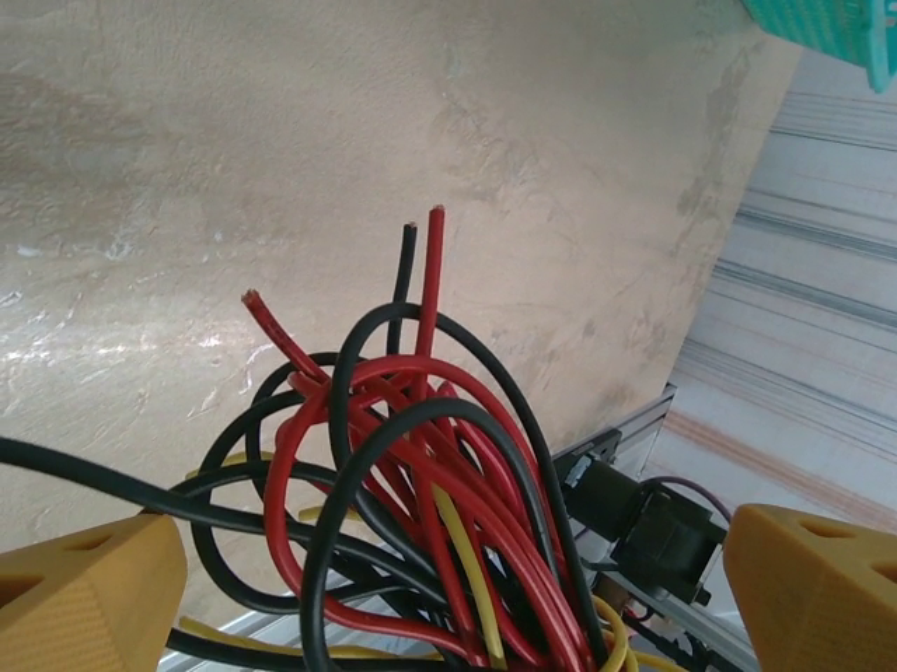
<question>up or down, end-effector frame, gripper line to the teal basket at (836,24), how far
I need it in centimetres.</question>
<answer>up by 9.7 cm</answer>
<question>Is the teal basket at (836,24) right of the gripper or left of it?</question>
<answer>right</answer>
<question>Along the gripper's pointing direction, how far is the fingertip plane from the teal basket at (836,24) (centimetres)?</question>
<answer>~32.8 cm</answer>
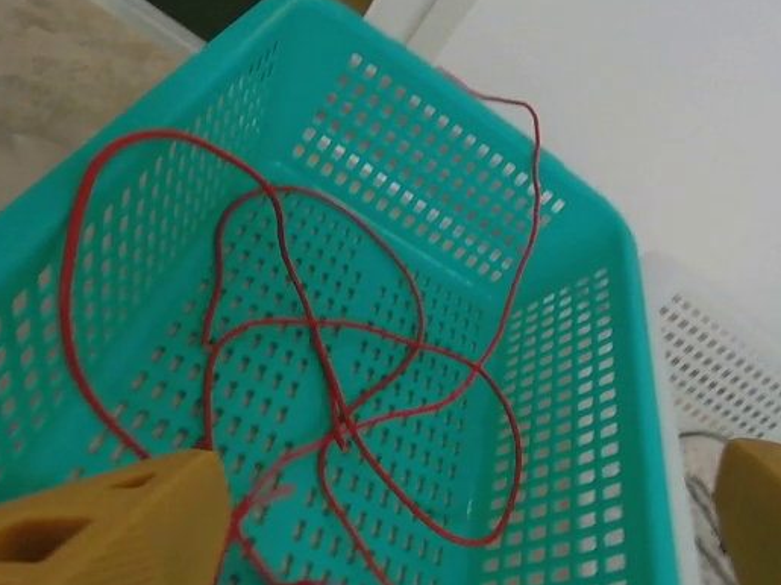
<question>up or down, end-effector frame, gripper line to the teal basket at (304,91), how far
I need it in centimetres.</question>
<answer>up by 0.5 cm</answer>
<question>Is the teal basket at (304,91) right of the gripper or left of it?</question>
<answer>left</answer>
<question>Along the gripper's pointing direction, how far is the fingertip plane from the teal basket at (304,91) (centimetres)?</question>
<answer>~29.0 cm</answer>
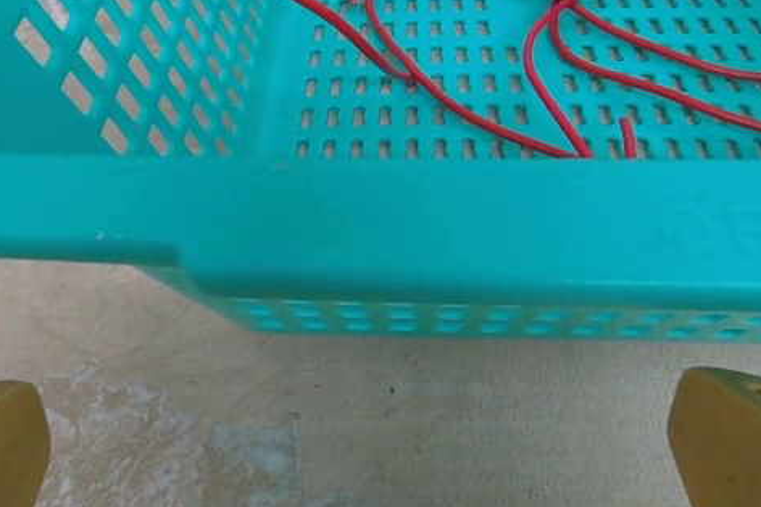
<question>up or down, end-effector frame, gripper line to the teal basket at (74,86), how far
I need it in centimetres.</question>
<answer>up by 3.2 cm</answer>
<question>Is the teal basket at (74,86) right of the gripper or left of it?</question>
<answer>left</answer>
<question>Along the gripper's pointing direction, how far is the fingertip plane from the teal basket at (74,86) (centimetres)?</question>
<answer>~5.1 cm</answer>
